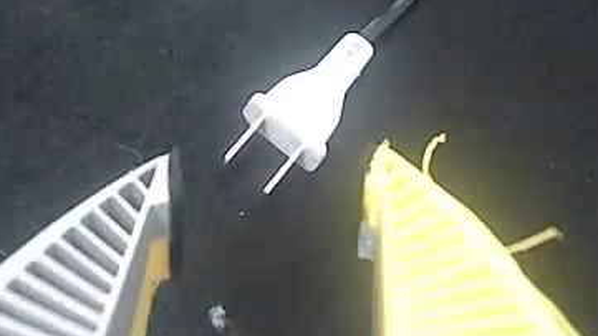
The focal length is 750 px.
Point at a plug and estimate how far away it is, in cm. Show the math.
Location: (295, 116)
Edge pixels: (267, 93), (336, 125)
Size in pixels = √((336 − 267)² + (125 − 93)²) = 76 px
Physical size ≈ 2.0 cm
Distance from the camera = focal length × physical size ÷ size in pixels = 750 × 2.0 ÷ 76 = 19.7 cm
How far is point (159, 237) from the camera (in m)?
0.124
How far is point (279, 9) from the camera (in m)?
0.218
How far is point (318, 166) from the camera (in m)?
0.200
